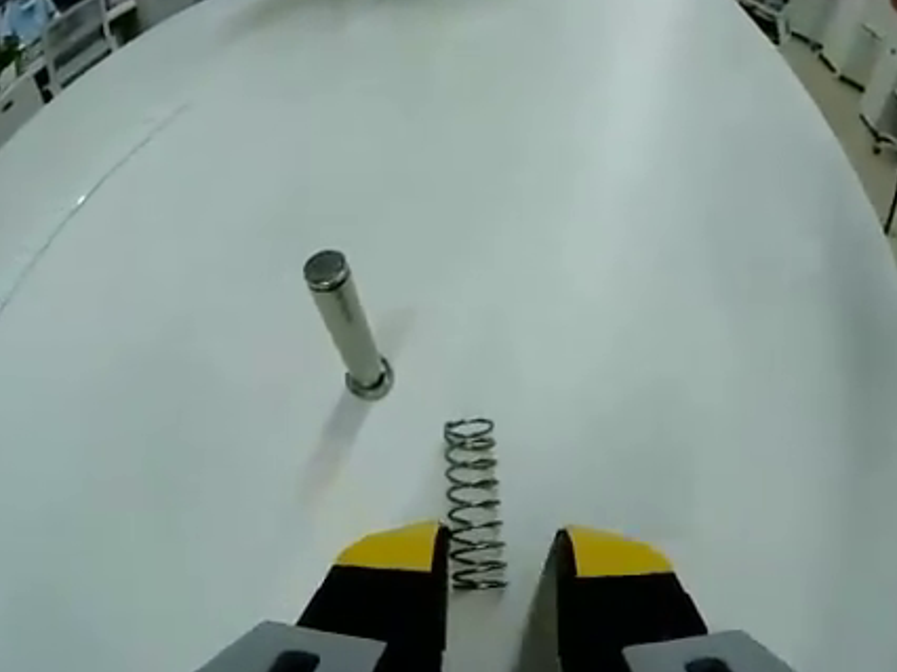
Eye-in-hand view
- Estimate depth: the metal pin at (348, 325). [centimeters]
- That's 11.7 cm.
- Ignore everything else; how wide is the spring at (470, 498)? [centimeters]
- Just about 1.7 cm.
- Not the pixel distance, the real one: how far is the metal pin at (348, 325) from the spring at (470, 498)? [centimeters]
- Roughly 6.3 cm.
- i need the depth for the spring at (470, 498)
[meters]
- Roughly 0.128 m from the viewpoint.
